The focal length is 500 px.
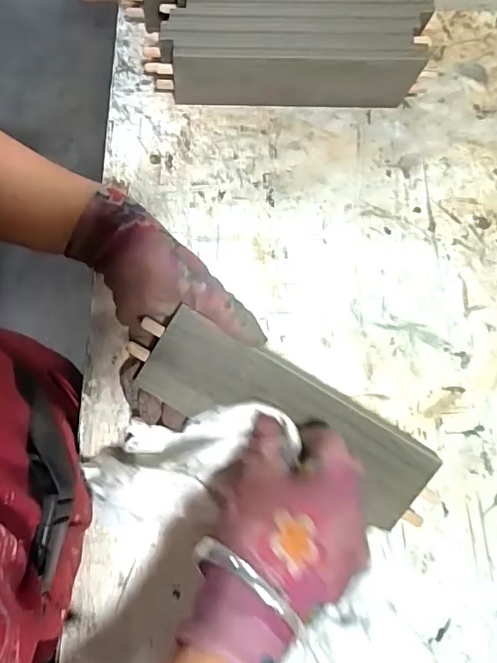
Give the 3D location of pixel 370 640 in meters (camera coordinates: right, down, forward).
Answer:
(0.069, 0.181, 0.347)

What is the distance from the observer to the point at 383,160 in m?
0.44

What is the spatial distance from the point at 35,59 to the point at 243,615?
1857 millimetres

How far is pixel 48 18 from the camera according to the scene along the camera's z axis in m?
1.50

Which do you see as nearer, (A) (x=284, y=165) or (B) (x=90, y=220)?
(B) (x=90, y=220)

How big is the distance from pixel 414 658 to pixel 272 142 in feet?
1.28

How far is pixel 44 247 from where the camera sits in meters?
0.34

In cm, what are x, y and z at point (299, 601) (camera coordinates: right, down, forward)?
(2.1, 12.5, 26.8)

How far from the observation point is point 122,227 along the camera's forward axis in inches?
12.75

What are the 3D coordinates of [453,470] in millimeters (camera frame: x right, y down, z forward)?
(144, 94, 408)

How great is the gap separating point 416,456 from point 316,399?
0.08m

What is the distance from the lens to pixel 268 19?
38.2cm

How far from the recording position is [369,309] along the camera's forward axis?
42.1 cm

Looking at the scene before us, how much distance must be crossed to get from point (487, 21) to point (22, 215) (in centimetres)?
46.9

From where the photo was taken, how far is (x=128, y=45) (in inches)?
17.32

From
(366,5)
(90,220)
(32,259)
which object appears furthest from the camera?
(32,259)

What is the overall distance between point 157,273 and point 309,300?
14.3 centimetres

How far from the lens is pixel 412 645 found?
1.204ft

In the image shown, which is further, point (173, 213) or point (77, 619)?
point (173, 213)

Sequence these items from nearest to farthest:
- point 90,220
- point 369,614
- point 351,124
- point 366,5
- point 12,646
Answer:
point 12,646 → point 90,220 → point 369,614 → point 366,5 → point 351,124

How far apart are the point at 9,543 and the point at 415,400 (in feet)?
0.99

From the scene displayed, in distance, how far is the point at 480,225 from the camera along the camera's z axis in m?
0.44

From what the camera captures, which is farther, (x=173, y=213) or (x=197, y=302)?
(x=173, y=213)
